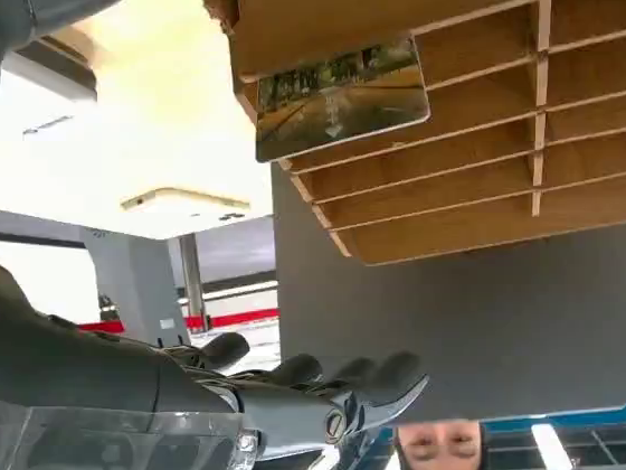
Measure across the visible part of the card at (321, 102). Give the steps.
True size ≈ 5.0 cm
Edges: (257, 120), (422, 76)
Apparent size = √((422 − 257)² + (120 − 76)²) = 171 px
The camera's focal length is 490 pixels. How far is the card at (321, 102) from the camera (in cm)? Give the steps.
Depth = focal length × true size ÷ apparent size = 490 × 5.0 ÷ 171 = 14.3 cm
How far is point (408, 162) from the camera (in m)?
0.205
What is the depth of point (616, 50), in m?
0.167
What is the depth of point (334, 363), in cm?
34.6
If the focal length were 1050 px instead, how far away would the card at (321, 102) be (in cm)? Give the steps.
Depth = focal length × true size ÷ apparent size = 1050 × 5.0 ÷ 171 = 30.7 cm
